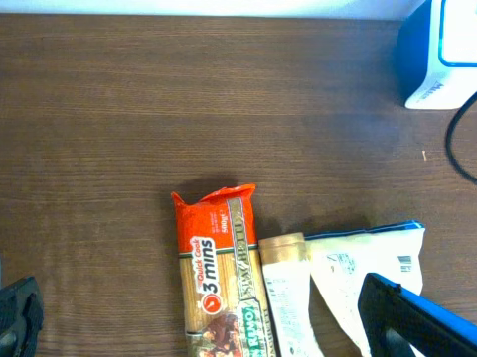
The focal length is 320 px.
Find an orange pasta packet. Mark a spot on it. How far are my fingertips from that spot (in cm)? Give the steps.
Where the fingertips would meet: at (199, 292), depth ≈ 9.5 cm
Orange pasta packet: at (227, 316), depth ≈ 31.2 cm
Forward = object depth - fingertip depth = 31.2 - 9.5 = 21.7 cm
Right of the fingertips ≈ 2.5 cm
Down from the fingertips ≈ 10.0 cm
Total distance = √(forward² + right² + down²) = √(21.7² + 2.5² + 10.0²) = 24.0 cm
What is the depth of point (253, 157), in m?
0.394
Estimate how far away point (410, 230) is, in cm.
34.1
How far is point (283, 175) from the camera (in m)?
0.392
